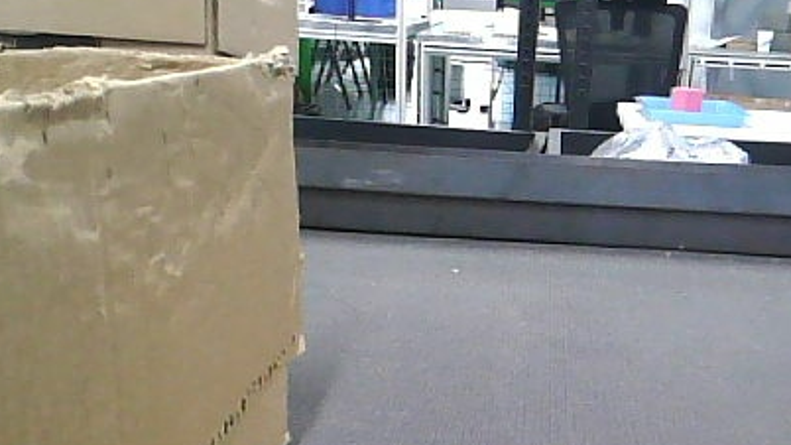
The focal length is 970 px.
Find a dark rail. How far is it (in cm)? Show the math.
Pixel: (709, 201)
Endpoints: (717, 252), (722, 166)
Size in pixels = √((722 - 717)² + (252 - 166)²) = 86 px
True size ≈ 8.2 cm
Depth = focal length × true size / size in pixels = 970 × 8.2 / 86 = 92.5 cm
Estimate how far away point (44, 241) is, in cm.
24.1
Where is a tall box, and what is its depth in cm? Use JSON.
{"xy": [101, 341], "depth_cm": 27.7}
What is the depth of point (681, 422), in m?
0.566
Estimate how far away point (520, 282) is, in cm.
82.0
